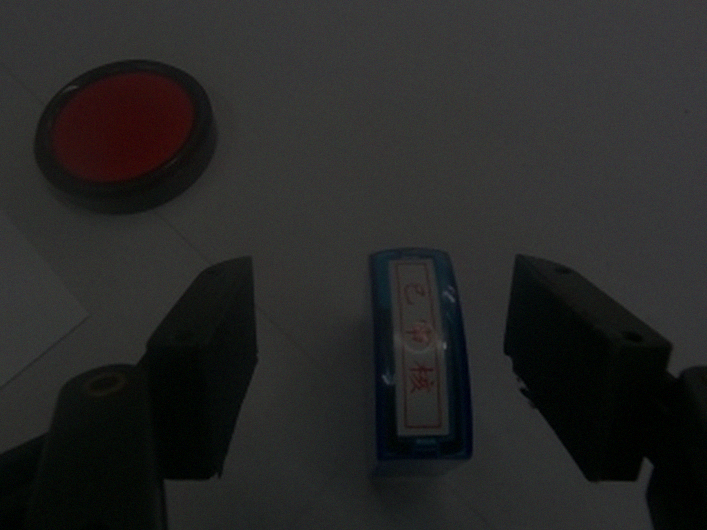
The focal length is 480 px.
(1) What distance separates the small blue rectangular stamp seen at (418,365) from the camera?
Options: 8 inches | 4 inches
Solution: 4 inches
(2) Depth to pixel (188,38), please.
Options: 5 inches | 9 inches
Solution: 9 inches
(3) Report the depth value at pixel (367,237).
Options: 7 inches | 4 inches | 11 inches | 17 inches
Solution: 7 inches
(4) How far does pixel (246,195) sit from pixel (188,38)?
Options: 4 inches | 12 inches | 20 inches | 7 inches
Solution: 4 inches
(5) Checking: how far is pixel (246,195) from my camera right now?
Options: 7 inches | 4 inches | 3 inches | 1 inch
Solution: 7 inches
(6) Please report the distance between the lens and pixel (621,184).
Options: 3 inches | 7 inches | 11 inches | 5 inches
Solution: 7 inches
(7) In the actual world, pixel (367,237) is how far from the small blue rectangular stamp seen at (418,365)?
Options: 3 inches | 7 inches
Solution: 3 inches
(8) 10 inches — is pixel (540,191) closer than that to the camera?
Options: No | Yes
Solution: Yes
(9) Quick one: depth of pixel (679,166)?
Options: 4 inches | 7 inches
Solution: 7 inches
